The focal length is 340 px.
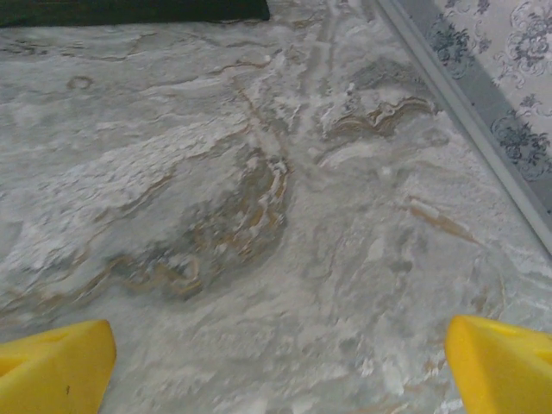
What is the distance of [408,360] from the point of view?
17.9 centimetres

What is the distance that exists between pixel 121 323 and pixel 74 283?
3.2cm

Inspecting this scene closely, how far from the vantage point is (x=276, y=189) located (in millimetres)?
205

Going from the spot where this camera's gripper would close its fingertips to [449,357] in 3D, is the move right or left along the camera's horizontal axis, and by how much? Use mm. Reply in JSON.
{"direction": "right", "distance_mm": 47}

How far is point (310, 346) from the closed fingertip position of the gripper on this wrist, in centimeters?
9.1

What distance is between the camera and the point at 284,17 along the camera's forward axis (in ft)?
0.85

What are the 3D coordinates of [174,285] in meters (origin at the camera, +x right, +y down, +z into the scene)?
(-0.054, 0.041, 0.176)

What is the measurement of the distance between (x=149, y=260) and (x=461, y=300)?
0.18m

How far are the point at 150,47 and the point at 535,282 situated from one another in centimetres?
29.4

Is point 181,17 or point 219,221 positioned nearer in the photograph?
point 219,221

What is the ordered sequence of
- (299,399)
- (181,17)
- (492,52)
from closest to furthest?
(299,399), (181,17), (492,52)

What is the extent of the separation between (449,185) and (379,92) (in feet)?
0.27

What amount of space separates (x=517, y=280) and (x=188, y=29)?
10.87 inches

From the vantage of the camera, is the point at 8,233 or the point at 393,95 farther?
the point at 393,95

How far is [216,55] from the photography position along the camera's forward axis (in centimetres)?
23.5

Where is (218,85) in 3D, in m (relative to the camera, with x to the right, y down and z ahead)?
(-0.039, -0.082, 0.226)

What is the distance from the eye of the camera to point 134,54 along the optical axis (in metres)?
0.23

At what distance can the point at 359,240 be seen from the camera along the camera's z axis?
20.1 cm

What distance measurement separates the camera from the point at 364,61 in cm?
25.4

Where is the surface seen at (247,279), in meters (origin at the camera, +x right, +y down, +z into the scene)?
(-0.016, 0.039, 0.182)

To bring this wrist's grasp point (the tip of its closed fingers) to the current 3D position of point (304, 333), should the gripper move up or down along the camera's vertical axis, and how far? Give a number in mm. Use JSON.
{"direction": "down", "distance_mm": 31}

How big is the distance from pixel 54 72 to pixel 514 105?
34.0 cm

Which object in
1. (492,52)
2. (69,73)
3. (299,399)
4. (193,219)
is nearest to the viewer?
(299,399)

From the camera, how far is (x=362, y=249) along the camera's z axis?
0.20 metres

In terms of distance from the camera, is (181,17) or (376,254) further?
(181,17)

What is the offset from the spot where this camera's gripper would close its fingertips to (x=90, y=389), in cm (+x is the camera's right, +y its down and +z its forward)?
(-4.8, 1.0, -1.0)

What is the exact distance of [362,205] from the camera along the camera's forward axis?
0.21 m
